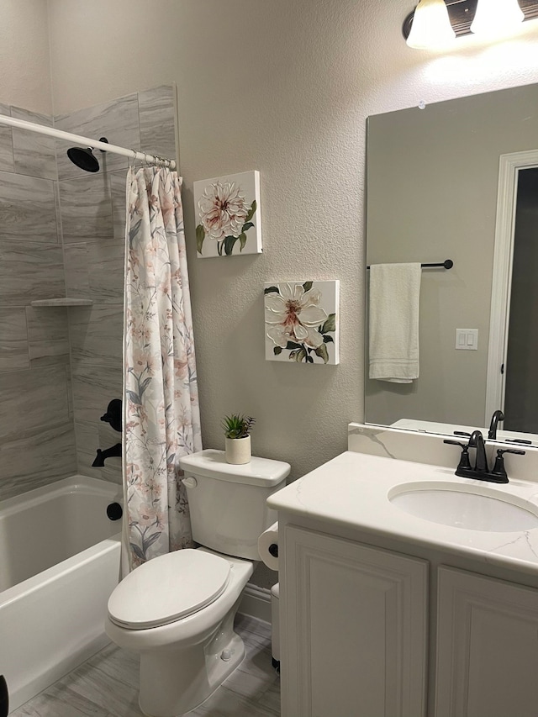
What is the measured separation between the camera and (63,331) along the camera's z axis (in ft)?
8.95

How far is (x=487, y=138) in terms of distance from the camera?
1582 mm

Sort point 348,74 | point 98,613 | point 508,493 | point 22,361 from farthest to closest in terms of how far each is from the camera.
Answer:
1. point 22,361
2. point 98,613
3. point 348,74
4. point 508,493

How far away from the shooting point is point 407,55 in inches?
65.7

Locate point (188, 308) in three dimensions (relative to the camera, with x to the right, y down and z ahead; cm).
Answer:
(-33, -21, 222)

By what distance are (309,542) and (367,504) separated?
7.3 inches

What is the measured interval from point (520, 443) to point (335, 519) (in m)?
0.67

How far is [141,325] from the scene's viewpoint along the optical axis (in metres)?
2.07

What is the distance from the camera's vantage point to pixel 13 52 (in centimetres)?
245

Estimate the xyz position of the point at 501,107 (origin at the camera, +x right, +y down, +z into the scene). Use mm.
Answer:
(675, -730, 1548)

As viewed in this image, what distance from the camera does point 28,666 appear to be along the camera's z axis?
1.85 m

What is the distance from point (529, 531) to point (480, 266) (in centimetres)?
78

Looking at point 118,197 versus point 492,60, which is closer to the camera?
point 492,60

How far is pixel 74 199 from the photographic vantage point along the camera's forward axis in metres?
2.62

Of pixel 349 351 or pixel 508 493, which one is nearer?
pixel 508 493

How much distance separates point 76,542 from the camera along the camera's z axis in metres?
2.62

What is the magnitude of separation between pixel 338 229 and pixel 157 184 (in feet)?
2.48

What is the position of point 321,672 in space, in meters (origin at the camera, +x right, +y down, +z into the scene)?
(0.14, 0.85, 1.45)

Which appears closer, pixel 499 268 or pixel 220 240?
pixel 499 268

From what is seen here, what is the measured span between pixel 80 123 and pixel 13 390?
1307 mm

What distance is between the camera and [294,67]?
1901 millimetres

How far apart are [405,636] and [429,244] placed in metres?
1.13

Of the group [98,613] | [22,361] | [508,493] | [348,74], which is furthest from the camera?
[22,361]
